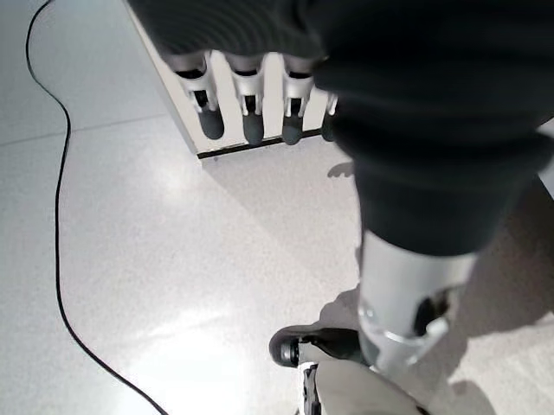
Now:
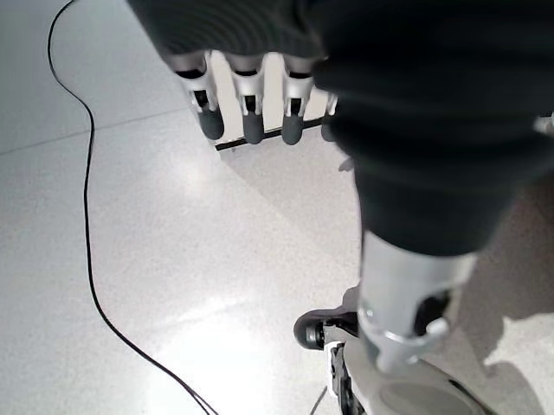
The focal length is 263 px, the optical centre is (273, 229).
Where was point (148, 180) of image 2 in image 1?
[125, 186]
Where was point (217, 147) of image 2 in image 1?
[199, 155]
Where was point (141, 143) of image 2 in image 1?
[119, 148]
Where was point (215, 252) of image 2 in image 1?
[191, 264]
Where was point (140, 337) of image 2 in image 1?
[108, 352]
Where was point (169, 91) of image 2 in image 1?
[151, 96]
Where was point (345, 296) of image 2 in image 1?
[322, 311]
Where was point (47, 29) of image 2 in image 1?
[26, 27]
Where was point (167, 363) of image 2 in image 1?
[136, 380]
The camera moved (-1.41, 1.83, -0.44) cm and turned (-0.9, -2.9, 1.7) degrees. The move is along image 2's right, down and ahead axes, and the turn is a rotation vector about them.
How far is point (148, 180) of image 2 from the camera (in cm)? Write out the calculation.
Same point in image 1: (125, 186)
Lens distortion: small
Without the rotation = (125, 186) rotated by (0.9, 2.9, -1.7) degrees = (140, 187)
Disparity in x = 140 − 148 = -8 px, too small to triangulate
Estimated depth ≈ 61.2 cm
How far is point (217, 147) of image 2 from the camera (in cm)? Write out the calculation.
Same point in image 1: (199, 155)
Lens distortion: small
Without the rotation = (199, 155) rotated by (0.9, 2.9, -1.7) degrees = (211, 154)
Disparity in y = 154 − 147 = 7 px, too small to triangulate
Estimated depth ≈ 62.9 cm
